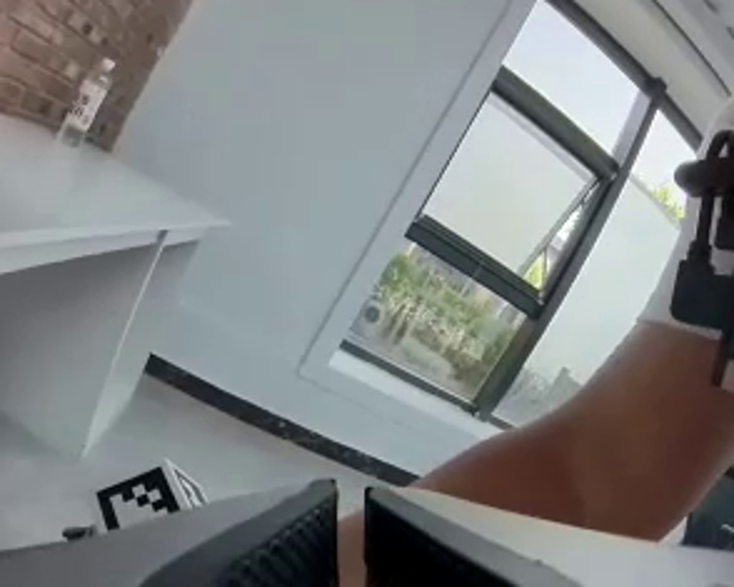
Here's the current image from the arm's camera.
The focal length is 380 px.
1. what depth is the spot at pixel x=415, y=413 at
About 1.64 m from the camera.
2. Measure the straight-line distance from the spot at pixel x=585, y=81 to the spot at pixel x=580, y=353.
I get 1.51 m.
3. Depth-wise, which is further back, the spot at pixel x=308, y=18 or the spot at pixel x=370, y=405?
Looks like the spot at pixel x=370, y=405.
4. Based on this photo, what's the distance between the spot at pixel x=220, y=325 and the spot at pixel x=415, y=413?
Best guess: 0.92 m.
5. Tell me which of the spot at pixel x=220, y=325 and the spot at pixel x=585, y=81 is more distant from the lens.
The spot at pixel x=585, y=81.
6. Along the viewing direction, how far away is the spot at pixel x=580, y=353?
Maybe 2.00 m.
